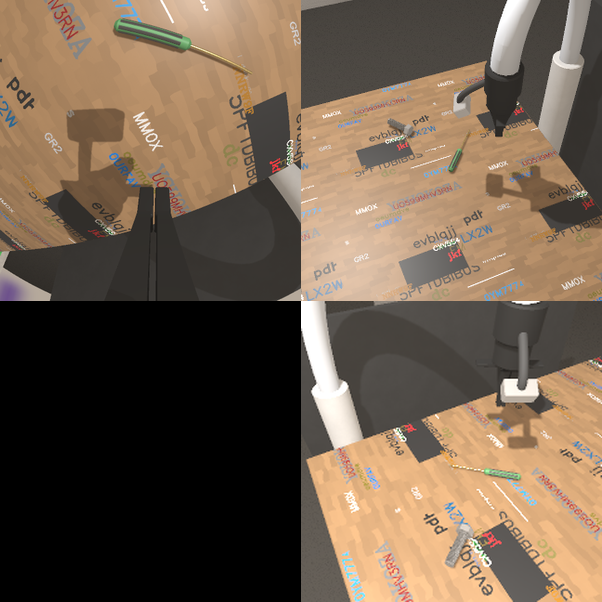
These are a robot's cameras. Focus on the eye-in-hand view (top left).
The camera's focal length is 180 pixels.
sideways and up-down end effector shift to the screwdriver: Right 1 cm, up 9 cm
the screwdriver ahead of fingertips along the gripper's pointing direction: 9 cm
